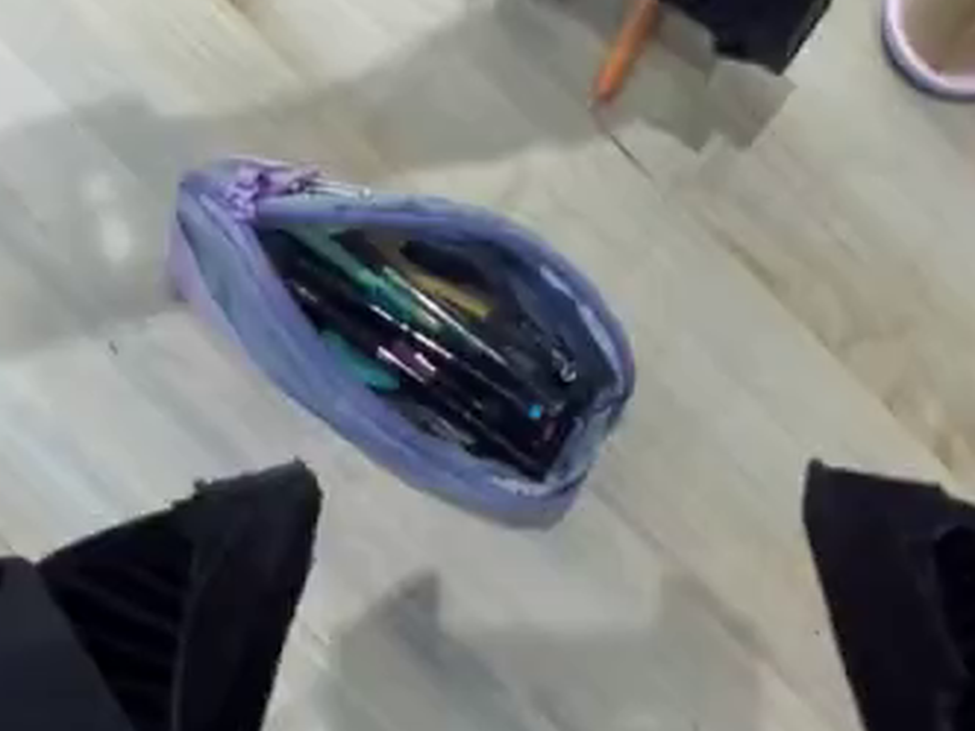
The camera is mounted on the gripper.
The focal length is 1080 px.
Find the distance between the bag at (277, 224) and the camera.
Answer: 423 mm.
